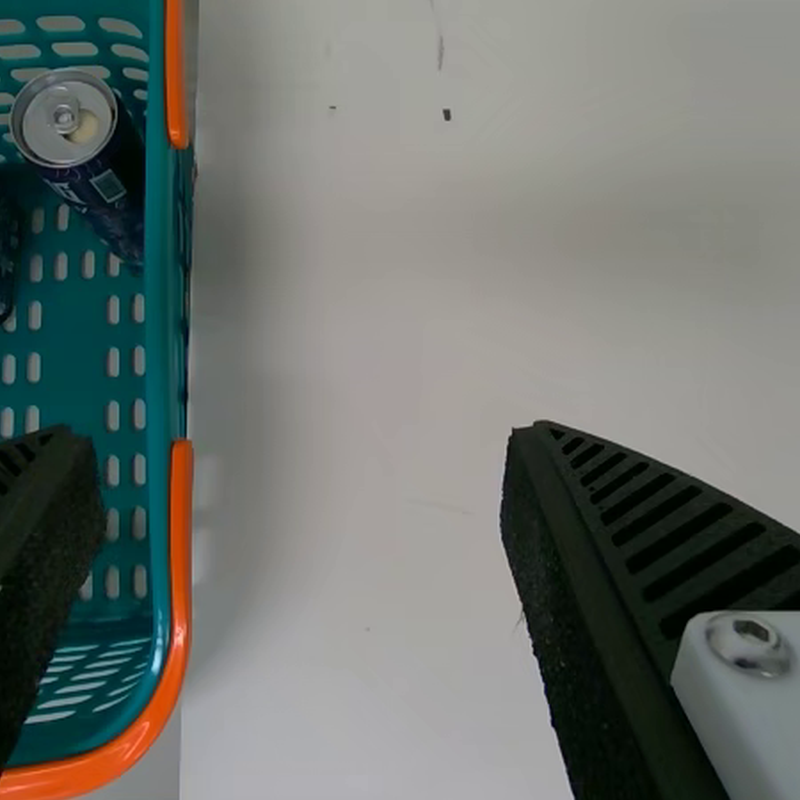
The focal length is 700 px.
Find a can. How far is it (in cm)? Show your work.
Location: (73, 128)
Opposite edges: (61, 197), (134, 127)
Size in the image = √((134 − 61)² + (197 − 127)²) = 101 px
Physical size ≈ 5.3 cm
Distance = focal length × physical size / size in the image = 700 × 5.3 / 101 = 36.7 cm
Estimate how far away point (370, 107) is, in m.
0.352
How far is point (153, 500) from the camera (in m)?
0.258
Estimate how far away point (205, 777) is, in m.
0.299
